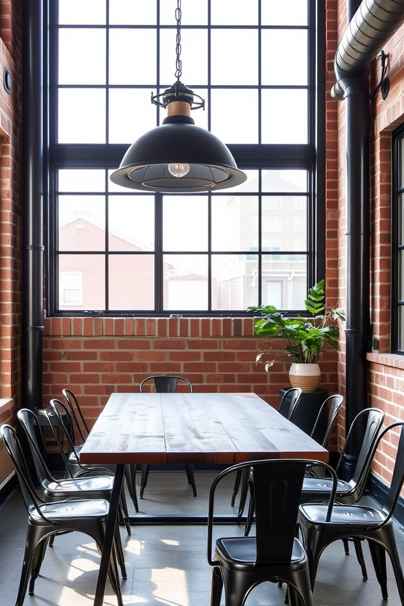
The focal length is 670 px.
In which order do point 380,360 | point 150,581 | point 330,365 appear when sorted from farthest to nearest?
point 330,365 → point 380,360 → point 150,581

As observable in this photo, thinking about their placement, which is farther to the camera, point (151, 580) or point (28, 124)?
point (28, 124)

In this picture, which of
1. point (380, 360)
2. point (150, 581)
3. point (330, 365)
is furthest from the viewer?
point (330, 365)

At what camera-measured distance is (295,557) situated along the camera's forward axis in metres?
2.38

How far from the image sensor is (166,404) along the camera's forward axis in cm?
418

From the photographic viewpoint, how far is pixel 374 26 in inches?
163

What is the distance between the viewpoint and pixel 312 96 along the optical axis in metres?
5.99

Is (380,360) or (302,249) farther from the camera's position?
(302,249)

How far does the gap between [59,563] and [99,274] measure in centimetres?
287

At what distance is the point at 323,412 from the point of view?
185 inches

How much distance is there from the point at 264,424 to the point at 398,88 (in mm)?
2502

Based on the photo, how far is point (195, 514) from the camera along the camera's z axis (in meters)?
4.30

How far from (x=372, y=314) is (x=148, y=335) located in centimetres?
181

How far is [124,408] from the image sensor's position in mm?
4029

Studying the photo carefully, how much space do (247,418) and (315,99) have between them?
3430 mm

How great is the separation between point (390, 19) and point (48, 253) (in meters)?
3.21

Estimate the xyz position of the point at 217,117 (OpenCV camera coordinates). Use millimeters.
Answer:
(128, -1622, 5944)

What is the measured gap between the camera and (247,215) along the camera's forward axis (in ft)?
19.3

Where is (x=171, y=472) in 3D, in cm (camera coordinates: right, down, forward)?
(-25, 142, 554)

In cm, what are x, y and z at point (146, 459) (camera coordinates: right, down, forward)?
(-22, 63, 266)

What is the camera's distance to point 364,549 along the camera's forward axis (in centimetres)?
377

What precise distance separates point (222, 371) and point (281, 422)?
7.15 ft

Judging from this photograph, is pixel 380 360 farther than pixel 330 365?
No
